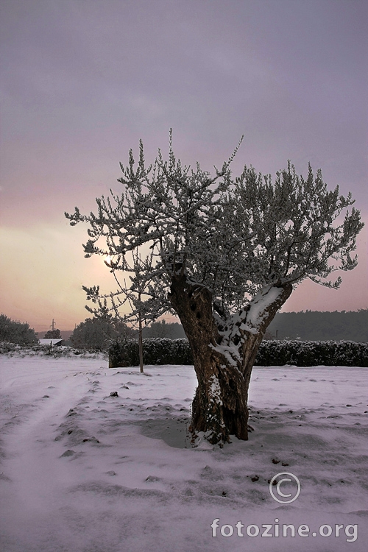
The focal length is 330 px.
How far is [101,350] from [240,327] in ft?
76.6

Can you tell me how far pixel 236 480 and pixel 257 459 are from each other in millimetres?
801

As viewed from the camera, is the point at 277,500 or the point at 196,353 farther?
the point at 196,353

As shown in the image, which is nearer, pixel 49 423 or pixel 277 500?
pixel 277 500

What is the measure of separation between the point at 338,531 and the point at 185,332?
3699 millimetres

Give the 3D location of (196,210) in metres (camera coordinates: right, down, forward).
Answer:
(0.24, -1.20, 6.05)

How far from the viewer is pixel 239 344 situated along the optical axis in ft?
21.3

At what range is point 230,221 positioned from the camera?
262 inches

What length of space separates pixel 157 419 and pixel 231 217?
4.75m

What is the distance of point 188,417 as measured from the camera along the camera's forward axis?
756cm

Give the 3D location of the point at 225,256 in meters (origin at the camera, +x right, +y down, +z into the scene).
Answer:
(0.83, -0.39, 6.55)

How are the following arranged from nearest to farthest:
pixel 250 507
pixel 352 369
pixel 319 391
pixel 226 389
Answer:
pixel 250 507, pixel 226 389, pixel 319 391, pixel 352 369

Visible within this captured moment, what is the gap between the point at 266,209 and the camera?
8062 mm

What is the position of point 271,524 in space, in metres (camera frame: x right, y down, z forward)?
(0.91, 2.56, 3.39)

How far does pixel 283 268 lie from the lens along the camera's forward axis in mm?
7785

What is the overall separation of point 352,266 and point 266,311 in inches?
107

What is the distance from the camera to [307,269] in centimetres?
732

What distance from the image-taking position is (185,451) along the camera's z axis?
17.3 feet

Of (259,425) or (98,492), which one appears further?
(259,425)

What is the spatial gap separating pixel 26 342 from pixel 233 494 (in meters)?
39.3

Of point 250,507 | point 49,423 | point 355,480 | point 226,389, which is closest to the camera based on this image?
point 250,507

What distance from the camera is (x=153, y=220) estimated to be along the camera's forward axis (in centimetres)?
599

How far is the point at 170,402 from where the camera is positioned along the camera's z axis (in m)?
9.23
